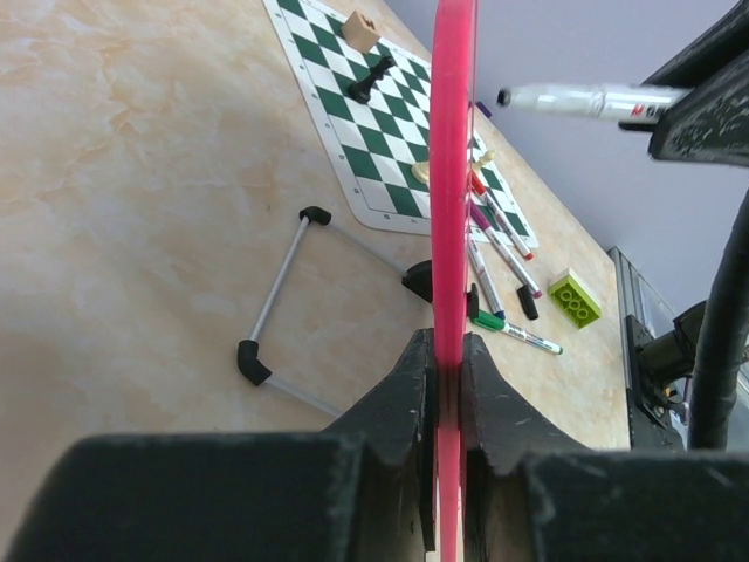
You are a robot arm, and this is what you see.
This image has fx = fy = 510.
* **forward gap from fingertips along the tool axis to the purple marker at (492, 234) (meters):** 0.336
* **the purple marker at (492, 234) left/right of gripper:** right
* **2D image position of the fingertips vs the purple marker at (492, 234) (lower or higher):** lower
